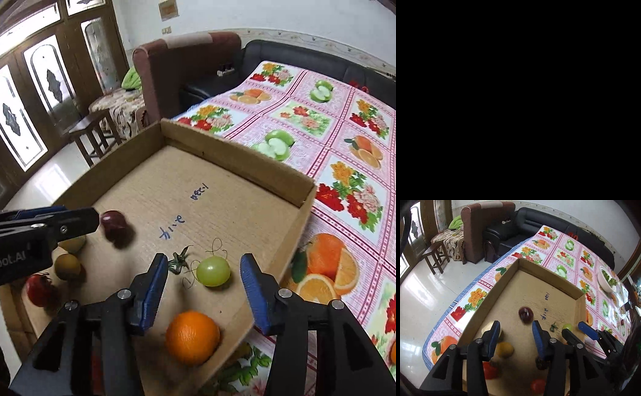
Prompt: Between the yellow fruit at pixel (504, 349) and the dark red fruit at pixel (526, 315), how much farther out is the latter? (Unit: cm) Return JSON.
Response: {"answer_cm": 3.4}

Prompt: Between point (522, 313) and the brown armchair at pixel (478, 230), how much farther out is the latter? (Unit: cm) Return JSON.
Response: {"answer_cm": 71.1}

Prompt: Between point (569, 322) and the black sofa at pixel (535, 221), how much farther out is the latter? (Unit: cm) Return JSON.
Response: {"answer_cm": 81.0}

Prompt: Between the shallow cardboard box at pixel (550, 275) and point (460, 281), how much farther out is the latter? (Unit: cm) Return JSON.
Response: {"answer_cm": 91.0}

Prompt: Between point (552, 262) and point (444, 295), how much farther out is the latter? (Unit: cm) Return JSON.
Response: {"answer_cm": 70.1}

Prompt: Between point (545, 254) and point (499, 221), how much farther out is the latter? (Unit: cm) Return JSON.
Response: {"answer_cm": 71.6}

